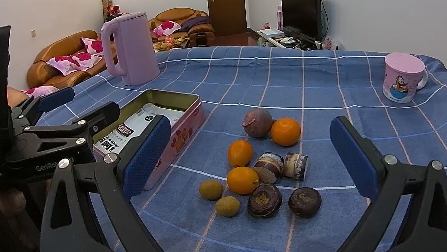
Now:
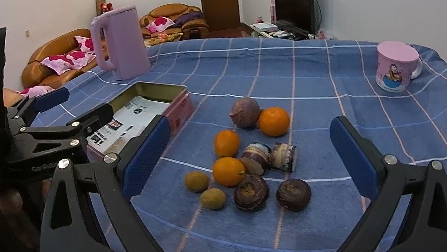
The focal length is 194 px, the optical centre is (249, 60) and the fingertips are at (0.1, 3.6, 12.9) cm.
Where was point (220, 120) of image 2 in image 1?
[232, 129]
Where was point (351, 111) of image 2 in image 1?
[358, 122]
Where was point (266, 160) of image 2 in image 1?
[279, 170]
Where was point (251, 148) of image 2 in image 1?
[264, 158]
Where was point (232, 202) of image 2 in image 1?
[245, 210]
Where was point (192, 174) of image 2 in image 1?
[207, 183]
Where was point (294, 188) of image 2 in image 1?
[306, 196]
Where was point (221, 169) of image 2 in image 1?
[235, 177]
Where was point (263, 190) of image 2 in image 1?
[276, 198]
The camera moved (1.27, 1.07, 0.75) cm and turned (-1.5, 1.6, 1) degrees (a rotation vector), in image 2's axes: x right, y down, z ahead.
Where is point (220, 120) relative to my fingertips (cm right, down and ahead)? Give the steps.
Match in image 1: (232, 129)
Lens distortion: small
With the camera's turn undone = (232, 129) rotated by (1.5, -1.6, -1) degrees = (228, 124)
Parallax in x = 228 − 220 = 8 px, too small to triangulate
Depth ≈ 31.9 cm
Right of the camera ≈ -5.0 cm
Down from the camera ≈ 10.2 cm
Offset = (right, down, depth) − fingertips = (-5.0, 10.2, 31.9) − (0.1, 3.6, 12.9) = (-5.1, 6.6, 19.0) cm
Between the fingers? no
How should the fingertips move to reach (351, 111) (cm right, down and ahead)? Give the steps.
Match in image 1: (358, 122)
Lens distortion: too large to triangulate
Depth ≈ 28.6 cm
Right of the camera ≈ 17.0 cm
Down from the camera ≈ 8.5 cm
Offset = (right, down, depth) − fingertips = (17.0, 8.5, 28.6) − (0.1, 3.6, 12.9) = (16.9, 4.9, 15.7) cm
Between the fingers? no
